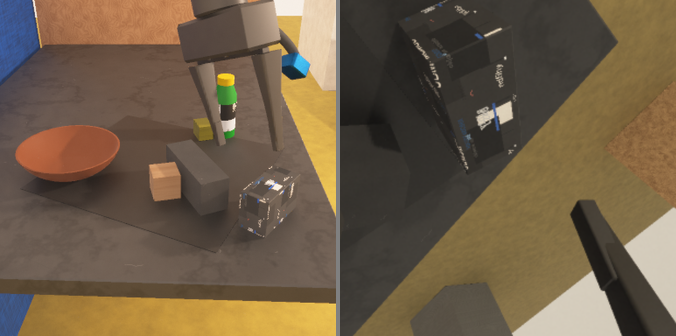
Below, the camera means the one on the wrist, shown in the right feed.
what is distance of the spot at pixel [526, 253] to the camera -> 2.70 meters
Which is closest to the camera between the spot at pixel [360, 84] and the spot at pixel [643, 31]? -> The spot at pixel [360, 84]
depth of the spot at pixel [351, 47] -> 0.14 meters
